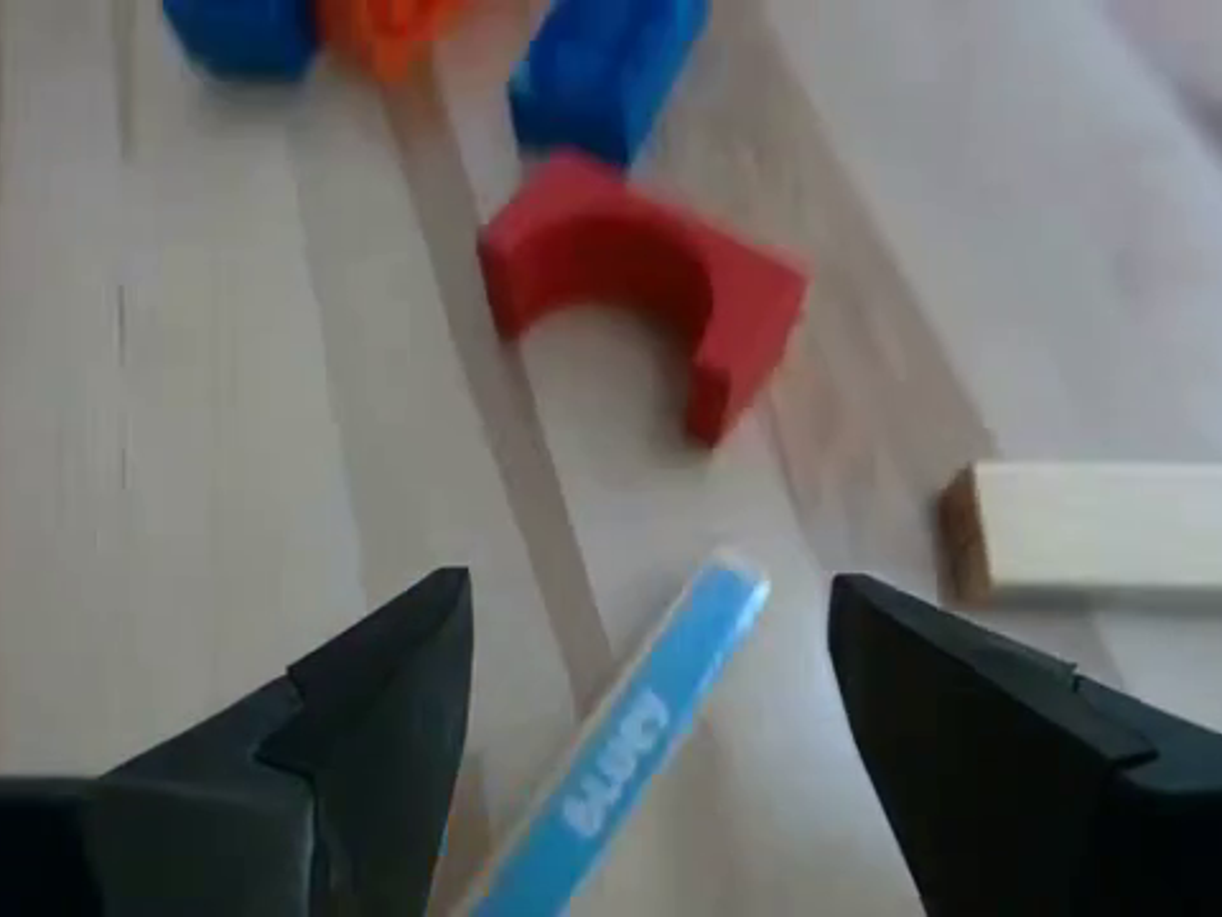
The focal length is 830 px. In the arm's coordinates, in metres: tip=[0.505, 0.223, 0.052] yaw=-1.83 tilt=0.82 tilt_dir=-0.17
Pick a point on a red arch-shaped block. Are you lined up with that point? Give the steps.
Red arch-shaped block: pixel (653, 276)
Where the gripper would land if lowered straight down: (661, 641)
Gap right in the picture ≈ 0.001 m
Gap up in the picture ≈ 0.079 m
Picture right, in the arm's axes = (cos(yaw), sin(yaw)) = (cos(-1.83), sin(-1.83)) = (-0.256, -0.967)
Picture up, in the arm's axes = (-sin(yaw), cos(yaw)) = (0.967, -0.256)
Move = gap right × picture right + gap up × picture up = 0.001 × (-0.256, -0.967) + 0.079 × (0.967, -0.256) = (0.076, -0.021) m
Goal = tip + move = (0.505, 0.223) + (0.076, -0.021) = (0.581, 0.202) m
Length of the move = √(0.076² + (-0.021)²) = 0.079 m
Lined up (within 0.02 m)? 0.079 ≥ 0.02, so no
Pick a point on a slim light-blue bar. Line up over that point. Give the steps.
Slim light-blue bar: pixel (627, 727)
Where the gripper would land if lowered straight down: (661, 641)
Gap right in the picture ≈ -0.005 m
Gap up in the picture ≈ -0.013 m
Picture right, in the arm's axes = (cos(yaw), sin(yaw)) = (cos(-1.83), sin(-1.83)) = (-0.256, -0.967)
Picture up, in the arm's axes = (-sin(yaw), cos(yaw)) = (0.967, -0.256)
Move = gap right × picture right + gap up × picture up = -0.005 × (-0.256, -0.967) + (-0.013) × (0.967, -0.256) = (-0.011, 0.008) m
Goal = tip + move = (0.505, 0.223) + (-0.011, 0.008) = (0.494, 0.231) m
Length of the move = √((-0.011)² + 0.008²) = 0.014 m
Lined up before moving (within 0.02 m)? 0.014 < 0.02, so yes
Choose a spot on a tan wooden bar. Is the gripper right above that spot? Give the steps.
Tan wooden bar: pixel (1162, 533)
Where the gripper would land if lowered straight down: (661, 641)
Gap right in the picture ≈ 0.087 m
Gap up in the picture ≈ 0.021 m
Picture right, in the arm's axes = (cos(yaw), sin(yaw)) = (cos(-1.83), sin(-1.83)) = (-0.256, -0.967)
Picture up, in the arm's axes = (-sin(yaw), cos(yaw)) = (0.967, -0.256)
Move = gap right × picture right + gap up × picture up = 0.087 × (-0.256, -0.967) + 0.021 × (0.967, -0.256) = (-0.002, -0.090) m
Goal = tip + move = (0.505, 0.223) + (-0.002, -0.090) = (0.503, 0.133) m
Length of the move = √((-0.002)² + (-0.090)²) = 0.090 m
Lined up (within 0.02 m)? 0.090 ≥ 0.02, so no
